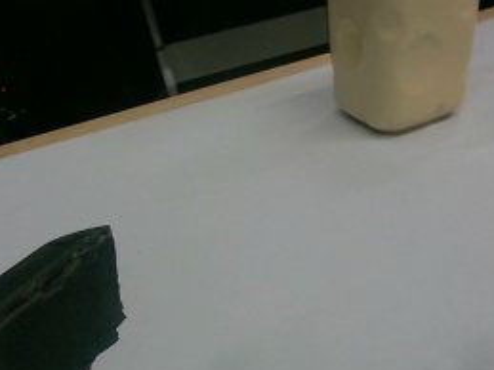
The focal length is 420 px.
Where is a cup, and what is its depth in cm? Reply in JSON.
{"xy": [401, 60], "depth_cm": 27.0}
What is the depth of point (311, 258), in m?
0.217
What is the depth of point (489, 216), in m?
0.224
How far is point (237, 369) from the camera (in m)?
0.172
